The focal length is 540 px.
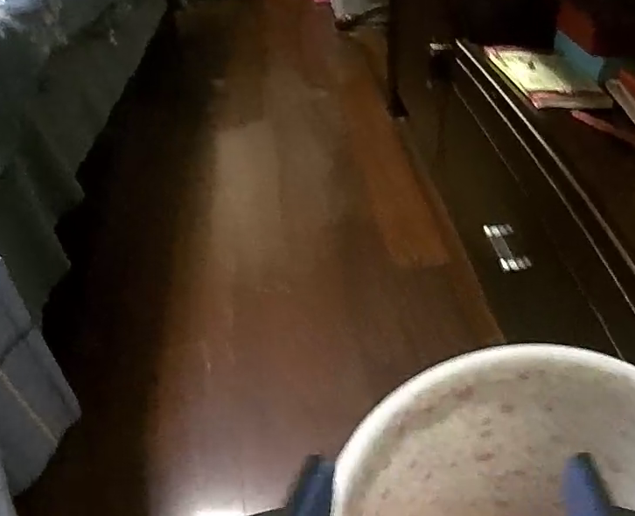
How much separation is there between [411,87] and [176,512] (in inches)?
35.73

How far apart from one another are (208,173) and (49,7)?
59.8 cm

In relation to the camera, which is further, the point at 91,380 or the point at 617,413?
the point at 91,380

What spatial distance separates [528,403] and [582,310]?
0.24 meters

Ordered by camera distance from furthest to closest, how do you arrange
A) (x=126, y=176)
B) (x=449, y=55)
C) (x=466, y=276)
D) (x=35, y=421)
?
(x=126, y=176) → (x=466, y=276) → (x=449, y=55) → (x=35, y=421)

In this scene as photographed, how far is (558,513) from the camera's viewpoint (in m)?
0.34

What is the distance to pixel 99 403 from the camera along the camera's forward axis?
30.65 inches

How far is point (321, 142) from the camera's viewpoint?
126.8cm

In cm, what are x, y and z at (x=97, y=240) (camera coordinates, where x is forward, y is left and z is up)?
(107.1, 46.9, 4.7)

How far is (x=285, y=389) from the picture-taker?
2.510ft

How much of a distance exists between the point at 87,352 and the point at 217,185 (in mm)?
475

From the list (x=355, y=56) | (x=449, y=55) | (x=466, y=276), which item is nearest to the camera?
(x=449, y=55)

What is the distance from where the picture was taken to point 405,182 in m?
1.10

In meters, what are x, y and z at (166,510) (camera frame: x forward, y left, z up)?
(0.643, 0.217, -0.322)

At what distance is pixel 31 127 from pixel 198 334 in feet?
1.40

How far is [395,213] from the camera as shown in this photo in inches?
40.64

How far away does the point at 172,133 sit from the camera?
1382mm

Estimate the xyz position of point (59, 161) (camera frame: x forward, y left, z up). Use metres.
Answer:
(0.799, 0.429, 0.165)

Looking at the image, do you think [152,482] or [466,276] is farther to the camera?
[466,276]

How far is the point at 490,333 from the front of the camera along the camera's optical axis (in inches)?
31.01

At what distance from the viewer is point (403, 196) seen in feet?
3.52

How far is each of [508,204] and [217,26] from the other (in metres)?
1.78

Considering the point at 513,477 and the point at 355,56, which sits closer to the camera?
the point at 513,477
